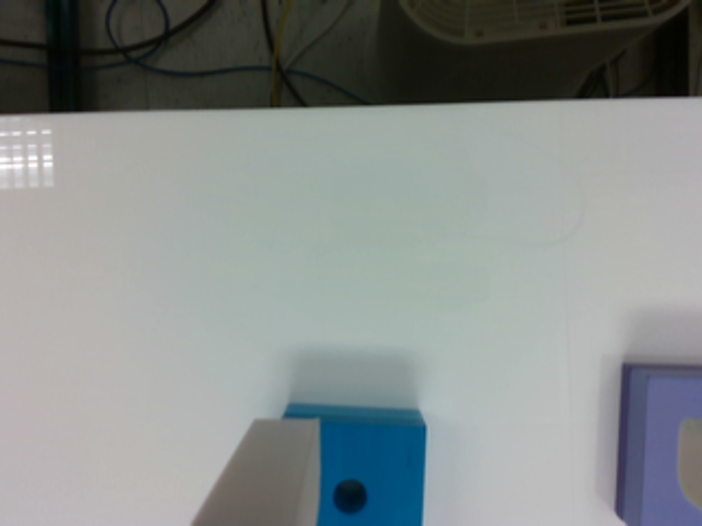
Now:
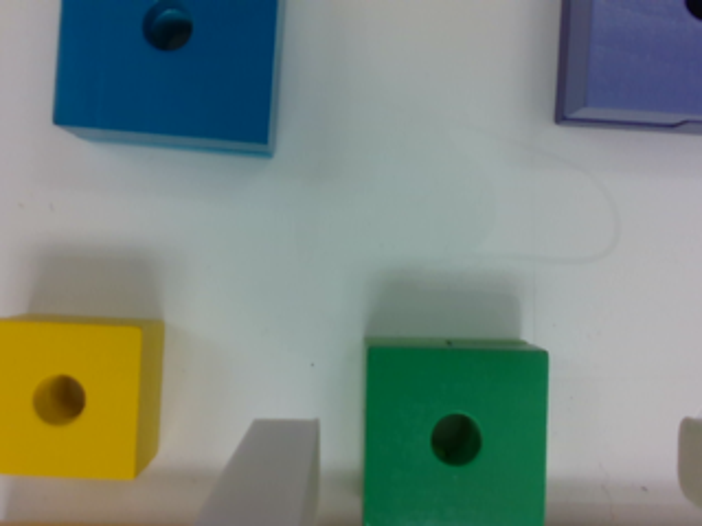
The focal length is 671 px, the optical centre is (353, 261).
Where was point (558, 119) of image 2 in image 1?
[618, 513]
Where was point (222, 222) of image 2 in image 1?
out of view
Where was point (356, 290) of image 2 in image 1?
out of view
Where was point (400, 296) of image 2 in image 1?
out of view
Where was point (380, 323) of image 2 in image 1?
out of view
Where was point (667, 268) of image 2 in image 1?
out of view
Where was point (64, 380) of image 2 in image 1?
out of view
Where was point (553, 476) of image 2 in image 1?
out of view
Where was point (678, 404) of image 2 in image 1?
out of view
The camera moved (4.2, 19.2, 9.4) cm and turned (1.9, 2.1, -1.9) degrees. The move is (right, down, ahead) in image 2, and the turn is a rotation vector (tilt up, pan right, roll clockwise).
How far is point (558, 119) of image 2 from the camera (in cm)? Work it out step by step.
Match in image 1: (618, 513)
Lens distortion: small
With the camera's turn undone = (618, 513) rotated by (-1.9, -2.1, 1.9) degrees = (584, 543)
Disparity in y = 543 - 119 = 424 px
Pixels from centre = 543 - 261 = 282 px
Depth = (focal length * move down - pixels from centre * move ahead) / disparity = (671 * 19.2 - 282 * 9.4) / 424 = (12883.2 - 2650.8) / 424 = 10232.4 / 424 = 24.1 cm
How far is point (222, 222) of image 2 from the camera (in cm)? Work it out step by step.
Match in image 1: out of view, so can't triangulate
Depth: about 24.1 cm
